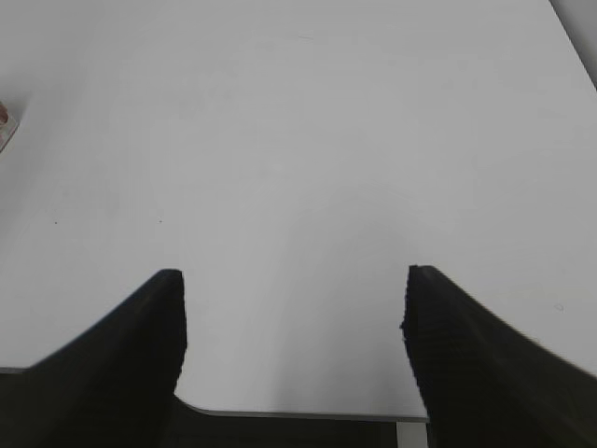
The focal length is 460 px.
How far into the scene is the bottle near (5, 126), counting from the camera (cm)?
About 45.0 cm.
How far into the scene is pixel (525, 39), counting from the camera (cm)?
About 56.8 cm.
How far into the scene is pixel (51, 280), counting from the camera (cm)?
About 38.3 cm.
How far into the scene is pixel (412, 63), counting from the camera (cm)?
About 54.3 cm.
